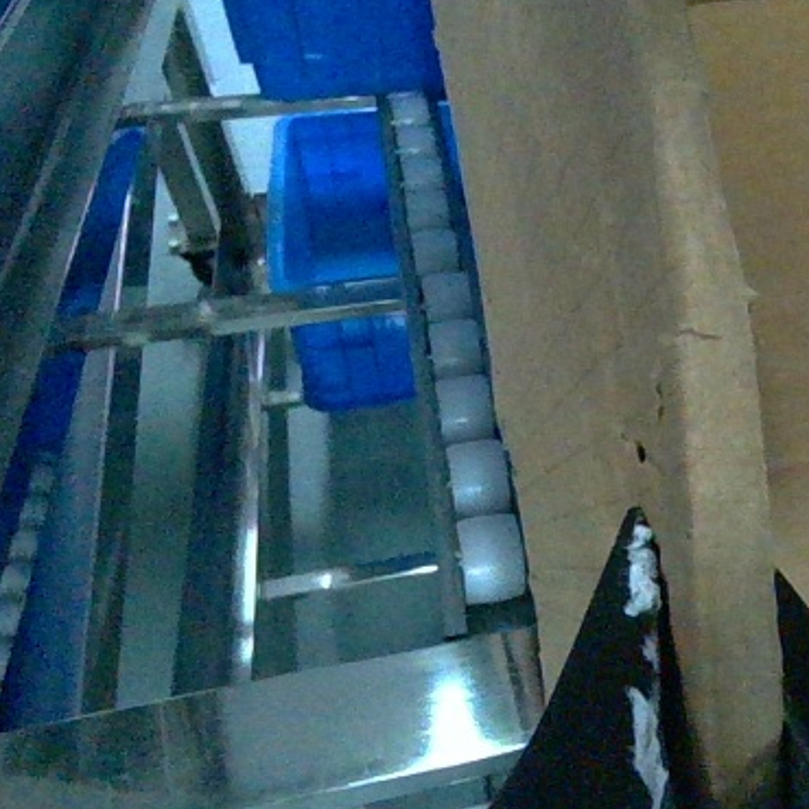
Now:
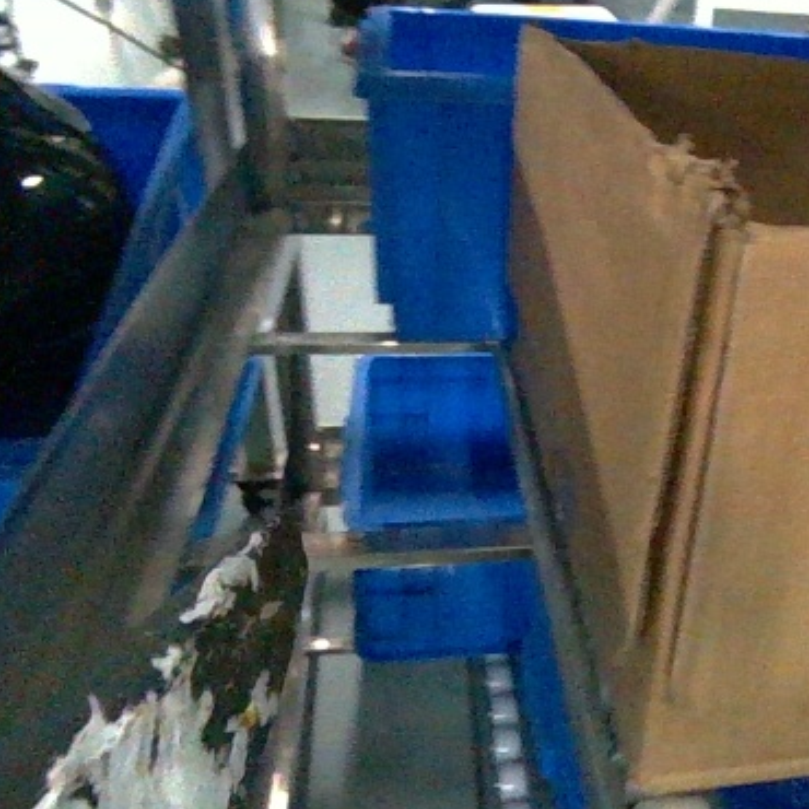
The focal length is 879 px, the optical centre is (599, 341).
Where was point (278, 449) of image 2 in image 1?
[214, 219]
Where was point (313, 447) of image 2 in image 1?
[251, 216]
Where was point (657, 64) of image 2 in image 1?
out of view
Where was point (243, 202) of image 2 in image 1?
out of view
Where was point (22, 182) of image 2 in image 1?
out of view
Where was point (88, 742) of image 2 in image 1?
on the gripper
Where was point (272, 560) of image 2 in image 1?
on the gripper
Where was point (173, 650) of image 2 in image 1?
on the gripper
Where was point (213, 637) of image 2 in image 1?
on the gripper
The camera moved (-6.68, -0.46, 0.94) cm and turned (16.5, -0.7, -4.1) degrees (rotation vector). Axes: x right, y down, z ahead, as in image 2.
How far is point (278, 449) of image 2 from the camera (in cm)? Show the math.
Match in image 1: (214, 219)
Lens distortion: small
With the camera's turn undone = (214, 219) rotated by (-16.5, 0.7, 4.1) degrees = (228, 447)
Disparity in x = 228 - 278 = -50 px
Pixels from centre = 228 - 599 = -371 px
Depth = (focal length * move right - pixels from centre * move ahead) / disparity = (879 * (-6.68) - (-371) * 0.94) / (-50) = (-5871.72 - (-348.74)) / (-50) = -5522.98 / (-50) = 110.5 cm
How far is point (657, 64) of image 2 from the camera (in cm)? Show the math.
Match in image 1: out of view, so can't triangulate
Estimated depth ≈ 48.3 cm
